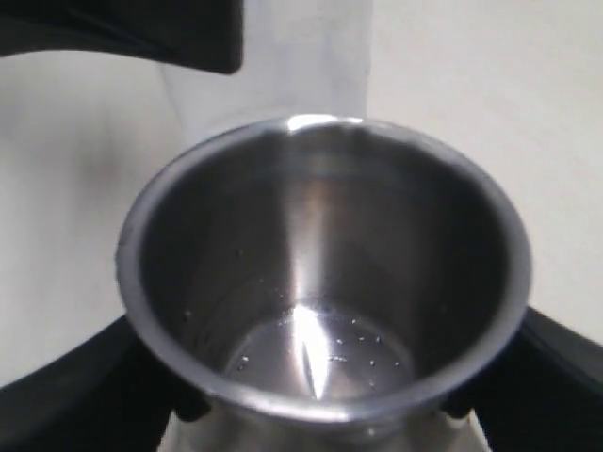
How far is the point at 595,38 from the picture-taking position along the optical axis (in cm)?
33.1

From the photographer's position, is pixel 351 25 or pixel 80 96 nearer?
pixel 80 96

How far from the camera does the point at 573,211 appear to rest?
0.669 feet

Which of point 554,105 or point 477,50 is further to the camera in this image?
point 477,50

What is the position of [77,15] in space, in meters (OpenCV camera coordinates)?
(-0.054, -0.047, 0.114)

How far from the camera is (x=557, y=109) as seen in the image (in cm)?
26.4

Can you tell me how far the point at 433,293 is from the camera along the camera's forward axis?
115mm

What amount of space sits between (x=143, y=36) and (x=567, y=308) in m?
0.164

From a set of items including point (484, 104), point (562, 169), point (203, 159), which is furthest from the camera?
point (484, 104)

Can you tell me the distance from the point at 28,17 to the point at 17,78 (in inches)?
9.28

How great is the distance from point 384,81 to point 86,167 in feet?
0.599

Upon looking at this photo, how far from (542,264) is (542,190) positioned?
4.6cm

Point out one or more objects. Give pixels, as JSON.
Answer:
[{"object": "cup", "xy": [320, 282]}]

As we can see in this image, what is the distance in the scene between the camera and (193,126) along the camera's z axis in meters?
0.264

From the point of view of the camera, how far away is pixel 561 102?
27.0 cm

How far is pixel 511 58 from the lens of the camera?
0.311 m

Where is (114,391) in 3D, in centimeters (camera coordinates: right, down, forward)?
(-3.2, 3.2, 8.0)

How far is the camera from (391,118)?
0.867ft
